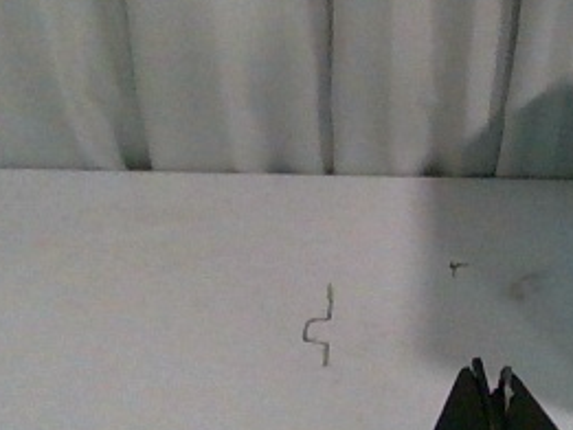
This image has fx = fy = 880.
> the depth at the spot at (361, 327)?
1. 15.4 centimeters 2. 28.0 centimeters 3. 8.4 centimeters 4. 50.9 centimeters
4. 50.9 centimeters
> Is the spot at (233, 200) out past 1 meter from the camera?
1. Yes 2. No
2. No
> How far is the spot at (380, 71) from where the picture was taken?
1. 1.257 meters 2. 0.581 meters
2. 0.581 meters
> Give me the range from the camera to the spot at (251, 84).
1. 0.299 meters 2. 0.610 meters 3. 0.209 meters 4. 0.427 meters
2. 0.610 meters
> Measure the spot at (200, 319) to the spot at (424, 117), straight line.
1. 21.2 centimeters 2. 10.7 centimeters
1. 21.2 centimeters
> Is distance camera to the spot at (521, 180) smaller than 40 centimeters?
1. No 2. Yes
1. No
